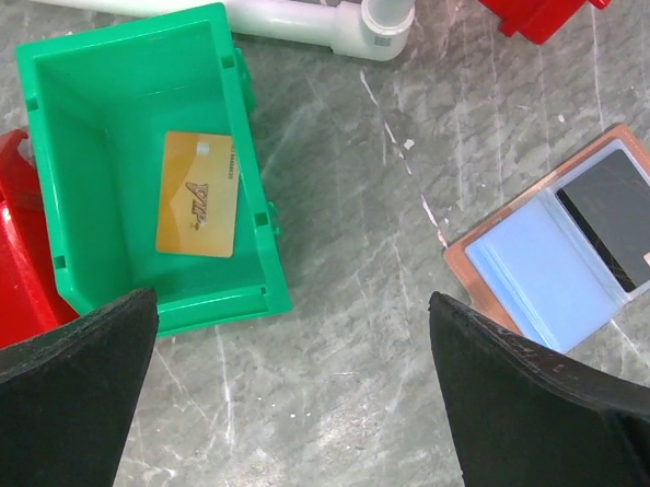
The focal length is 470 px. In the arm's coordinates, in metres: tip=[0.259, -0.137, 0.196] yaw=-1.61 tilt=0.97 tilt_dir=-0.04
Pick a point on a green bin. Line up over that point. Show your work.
Green bin: pixel (127, 30)
Going straight down, the gripper lands at: (301, 293)
Offset right in the image ≈ -0.097 m
Offset up in the image ≈ 0.144 m
Image right, in the arm's axes = (cos(yaw), sin(yaw)) = (cos(-1.61), sin(-1.61)) = (-0.039, -0.999)
Image up, in the arm's axes = (-sin(yaw), cos(yaw)) = (0.999, -0.039)
Move = offset right × image right + offset up × image up = -0.097 × (-0.039, -0.999) + 0.144 × (0.999, -0.039) = (0.148, 0.091) m
New position = tip + move = (0.259, -0.137) + (0.148, 0.091) = (0.407, -0.046) m
Distance to move = √(0.148² + 0.091²) = 0.174 m
Already lined up (within 0.02 m)? 0.174 ≥ 0.02, so no
